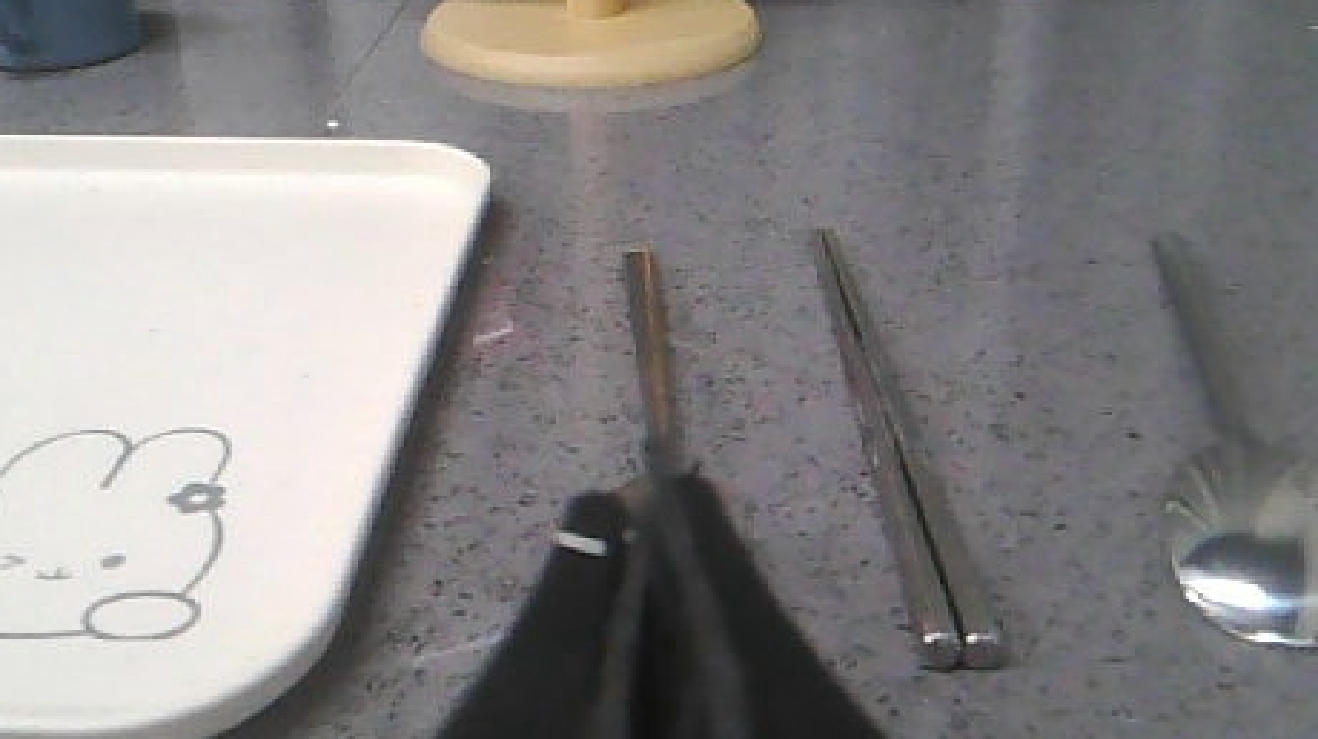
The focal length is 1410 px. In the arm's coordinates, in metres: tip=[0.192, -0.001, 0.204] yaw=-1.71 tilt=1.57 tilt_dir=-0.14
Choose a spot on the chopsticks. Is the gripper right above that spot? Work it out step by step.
Chopsticks: pixel (895, 451)
Spot straight below the gripper: below the picture
Error right in the picture ≈ 0.052 m
Error up in the picture ≈ 0.170 m
Picture right, in the arm's axes = (cos(yaw), sin(yaw)) = (cos(-1.71), sin(-1.71)) = (-0.139, -0.990)
Picture up, in the arm's axes = (-sin(yaw), cos(yaw)) = (0.990, -0.139)
Move = error right · picture right + error up · picture up = 0.052 · (-0.139, -0.990) + 0.170 · (0.990, -0.139) = (0.161, -0.075) m
Target = tip + move = (0.192, -0.001) + (0.161, -0.075) = (0.353, -0.076) m
Distance to move = √(0.161² + (-0.075)²) = 0.178 m
Lined up (within 0.02 m)? 0.178 ≥ 0.02, so no
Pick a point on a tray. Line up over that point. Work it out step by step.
Tray: pixel (58, 385)
Spot straight below the gripper: below the picture
Error right in the picture ≈ -0.142 m
Error up in the picture ≈ 0.203 m
Picture right, in the arm's axes = (cos(yaw), sin(yaw)) = (cos(-1.71), sin(-1.71)) = (-0.139, -0.990)
Picture up, in the arm's axes = (-sin(yaw), cos(yaw)) = (0.990, -0.139)
Move = error right · picture right + error up · picture up = -0.142 · (-0.139, -0.990) + 0.203 · (0.990, -0.139) = (0.221, 0.112) m
Target = tip + move = (0.192, -0.001) + (0.221, 0.112) = (0.413, 0.111) m
Distance to move = √(0.221² + 0.112²) = 0.248 m
Lined up before moving (within 0.02 m)? 0.248 ≥ 0.02, so no
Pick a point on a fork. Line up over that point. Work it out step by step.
Fork: pixel (648, 356)
Spot straight below the gripper: below the picture
Error right in the picture ≈ -0.001 m
Error up in the picture ≈ 0.217 m
Picture right, in the arm's axes = (cos(yaw), sin(yaw)) = (cos(-1.71), sin(-1.71)) = (-0.139, -0.990)
Picture up, in the arm's axes = (-sin(yaw), cos(yaw)) = (0.990, -0.139)
Move = error right · picture right + error up · picture up = -0.001 · (-0.139, -0.990) + 0.217 · (0.990, -0.139) = (0.215, -0.029) m
Target = tip + move = (0.192, -0.001) + (0.215, -0.029) = (0.407, -0.030) m
Distance to move = √(0.215² + (-0.029)²) = 0.217 m
Lined up before moving (within 0.02 m)? 0.217 ≥ 0.02, so no
